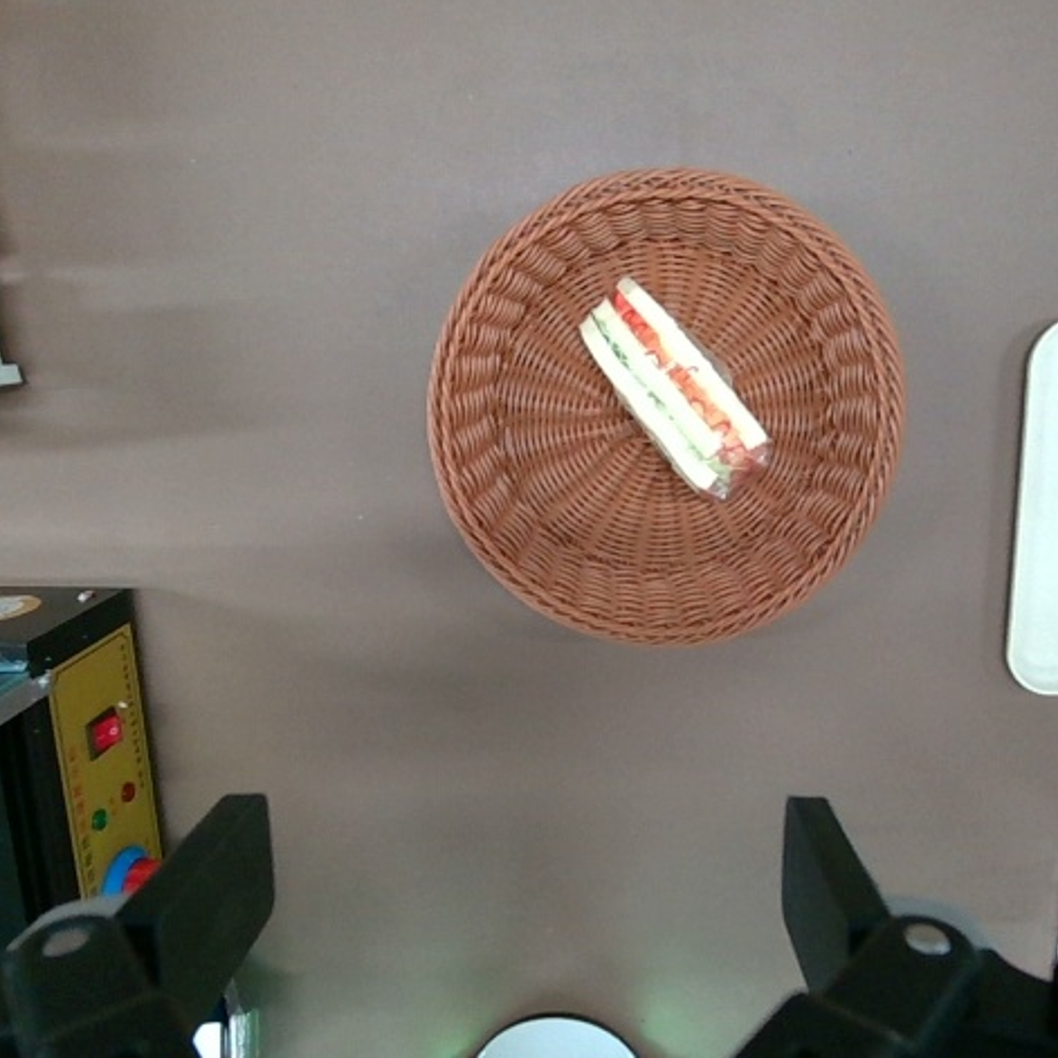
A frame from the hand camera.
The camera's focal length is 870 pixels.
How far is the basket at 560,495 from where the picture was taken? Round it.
59 cm

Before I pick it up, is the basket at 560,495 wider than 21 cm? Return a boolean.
true

